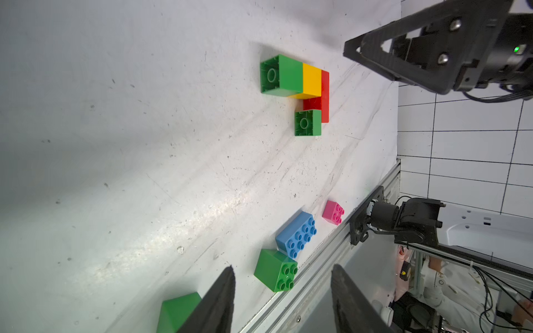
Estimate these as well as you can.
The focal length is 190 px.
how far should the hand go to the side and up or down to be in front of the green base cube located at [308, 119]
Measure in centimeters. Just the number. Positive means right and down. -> 4.3, -2.9
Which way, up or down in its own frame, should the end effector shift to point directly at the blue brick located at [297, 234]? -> down
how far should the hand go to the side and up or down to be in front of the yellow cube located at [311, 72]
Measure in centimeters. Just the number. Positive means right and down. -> 4.4, -8.2
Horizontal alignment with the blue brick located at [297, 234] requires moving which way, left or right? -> right
